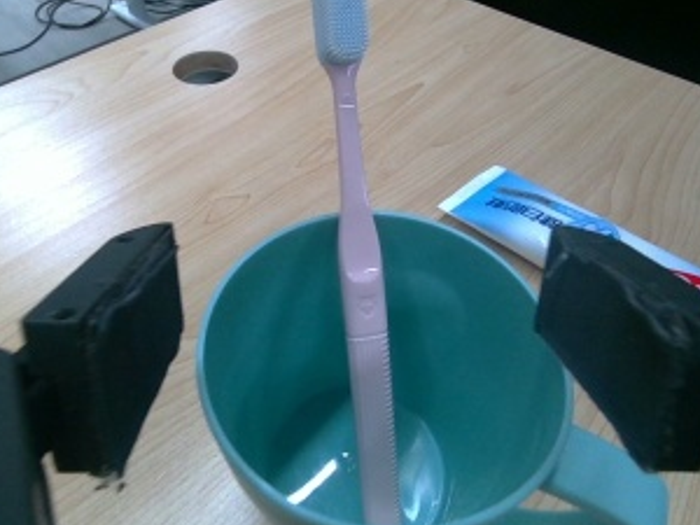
pixel [348, 423] camera depth = 20 centimeters.
sensor-to-pixel [421, 260] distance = 16 centimeters.
depth reading for the breakable teal mug @ [488, 369] = 16 centimeters.
camera-to-pixel [267, 117] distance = 34 centimeters.
pixel [423, 411] camera distance = 20 centimeters.
pixel [526, 61] distance from lens = 41 centimeters.
range to pixel [124, 124] = 33 centimeters.
distance from camera to pixel [250, 323] = 15 centimeters.
